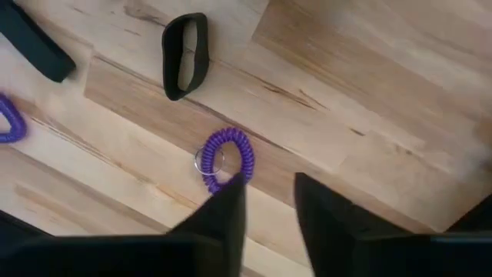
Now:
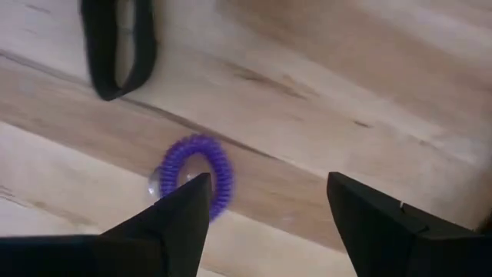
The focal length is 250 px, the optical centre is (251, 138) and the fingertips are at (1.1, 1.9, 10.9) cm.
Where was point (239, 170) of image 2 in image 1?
[259, 155]
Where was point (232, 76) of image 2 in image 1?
[261, 88]
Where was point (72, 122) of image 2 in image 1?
[146, 110]
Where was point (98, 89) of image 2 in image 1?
[167, 91]
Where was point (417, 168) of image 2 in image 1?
[401, 171]
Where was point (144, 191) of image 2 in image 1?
[191, 164]
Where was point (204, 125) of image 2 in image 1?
[237, 121]
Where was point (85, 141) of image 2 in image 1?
[153, 124]
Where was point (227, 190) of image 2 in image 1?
[249, 170]
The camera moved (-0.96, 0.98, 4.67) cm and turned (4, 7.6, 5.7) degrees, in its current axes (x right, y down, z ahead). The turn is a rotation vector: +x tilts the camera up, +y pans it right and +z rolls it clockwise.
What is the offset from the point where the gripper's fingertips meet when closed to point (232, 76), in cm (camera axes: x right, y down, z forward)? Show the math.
In image 1: (261, 88)
Lens distortion: small
With the camera's turn undone = (261, 88) rotated by (-4, -7.6, -5.7) degrees = (224, 107)
Shift in y = 107 - 76 = 31 px
Pixels from centre = 107 - 138 = -31 px
Depth = (focal length * move down - pixels from centre * move ahead) / shift = (250 * 0.98 - (-31) * 4.67) / 31 = (245 - (-144.77)) / 31 = 389.77 / 31 = 12.6 cm
Right of the camera = (x - centre x) * depth / focal length = (232 - 251) * 12.6 / 250 = -1.0 cm
Down from the camera = (y - centre y) * depth / focal length = (76 - 138) * 12.6 / 250 = -3.1 cm
Offset = (right, down, depth) - fingertips = (-1.0, -3.1, 12.6) - (1.1, 1.9, 10.9) = (-2.1, -5.0, 1.7) cm
Between the fingers? no
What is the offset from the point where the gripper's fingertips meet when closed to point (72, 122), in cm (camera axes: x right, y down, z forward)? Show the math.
In image 1: (146, 110)
Lens distortion: small
With the camera's turn undone = (146, 110) rotated by (-4, -7.6, -5.7) degrees = (103, 139)
Shift in x = 103 - 72 = 31 px
Pixels from centre = 103 - 251 = -148 px
Depth = (focal length * move right - pixels from centre * move ahead) / shift = (250 * (-0.96) - (-148) * 4.67) / 31 = (-240 - (-691.16)) / 31 = 451.16 / 31 = 14.6 cm
Right of the camera = (x - centre x) * depth / focal length = (72 - 251) * 14.6 / 250 = -10.5 cm
Down from the camera = (y - centre y) * depth / focal length = (122 - 138) * 14.6 / 250 = -0.9 cm
Offset = (right, down, depth) - fingertips = (-10.5, -0.9, 14.6) - (1.1, 1.9, 10.9) = (-11.6, -2.8, 3.7) cm
Between the fingers? no
